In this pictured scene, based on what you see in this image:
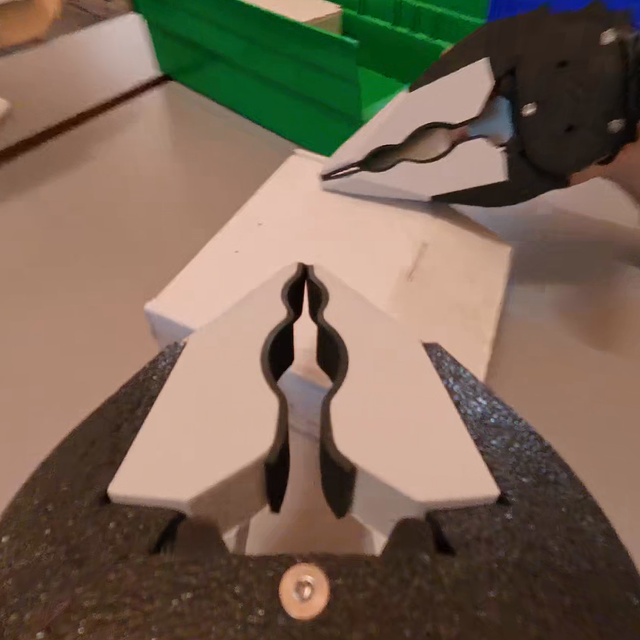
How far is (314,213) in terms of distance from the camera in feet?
0.771

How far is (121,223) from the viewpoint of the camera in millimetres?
293

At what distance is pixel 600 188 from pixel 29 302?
46.3 centimetres

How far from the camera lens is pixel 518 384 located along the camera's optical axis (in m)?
0.242

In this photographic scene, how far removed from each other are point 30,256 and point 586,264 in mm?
395

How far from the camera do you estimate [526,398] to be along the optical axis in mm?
237

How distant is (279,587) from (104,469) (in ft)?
0.118

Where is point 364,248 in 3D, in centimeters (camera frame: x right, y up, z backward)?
(2.4, 3.9, -22.2)

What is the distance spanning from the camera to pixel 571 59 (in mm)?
198

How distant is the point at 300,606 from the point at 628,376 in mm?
275

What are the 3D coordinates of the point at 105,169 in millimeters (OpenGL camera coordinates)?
(-178, 125, -329)

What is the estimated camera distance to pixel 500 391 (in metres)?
0.238

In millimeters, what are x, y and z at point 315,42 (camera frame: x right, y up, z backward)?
(-4, 200, -290)

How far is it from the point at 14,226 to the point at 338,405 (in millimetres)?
309

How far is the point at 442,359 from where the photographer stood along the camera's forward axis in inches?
3.69

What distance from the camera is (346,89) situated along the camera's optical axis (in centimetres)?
29.9

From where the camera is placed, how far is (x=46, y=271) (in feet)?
0.849

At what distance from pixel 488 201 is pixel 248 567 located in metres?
0.227
